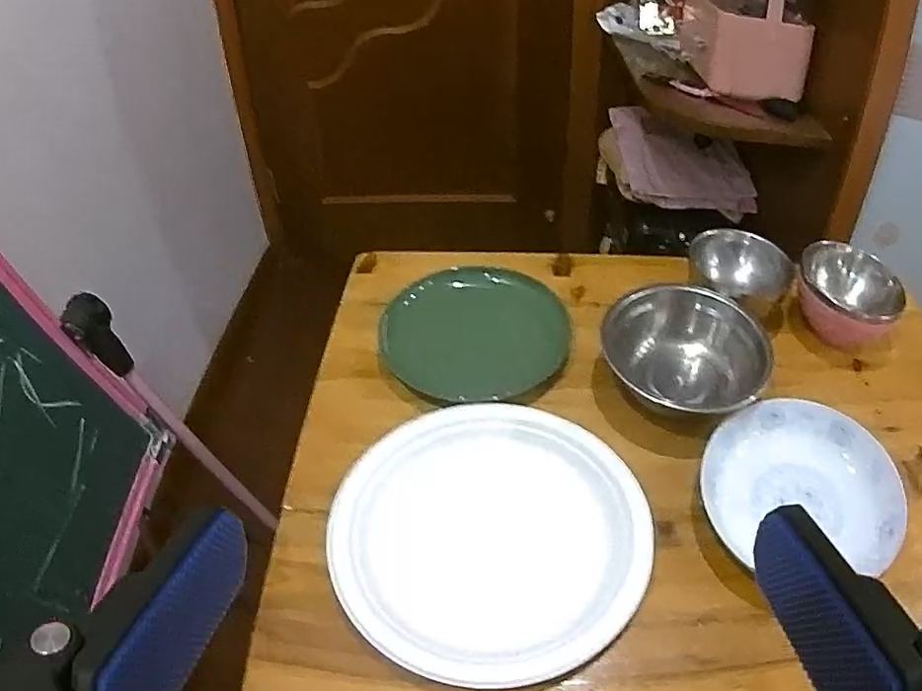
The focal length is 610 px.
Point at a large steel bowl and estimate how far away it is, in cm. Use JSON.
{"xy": [681, 347], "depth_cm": 54.5}
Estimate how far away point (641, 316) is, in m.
0.540
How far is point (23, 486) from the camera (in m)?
0.443
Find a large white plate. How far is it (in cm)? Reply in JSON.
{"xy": [489, 534], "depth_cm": 42.7}
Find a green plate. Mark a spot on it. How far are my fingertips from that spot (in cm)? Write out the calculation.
Where the fingertips would meet: at (493, 495), depth: about 13.1 cm
Green plate: at (473, 334), depth: about 57.2 cm
Forward = object depth - fingertip depth = 57.2 - 13.1 = 44.1 cm
Right of the fingertips: about -2.0 cm
Down from the fingertips: about -3.8 cm
Distance = sqrt(forward^2 + right^2 + down^2) = sqrt(44.1^2 + (-2.0)^2 + (-3.8)^2) = 44.3 cm
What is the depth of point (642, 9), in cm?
109.0
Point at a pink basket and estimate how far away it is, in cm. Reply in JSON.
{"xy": [752, 57], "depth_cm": 84.9}
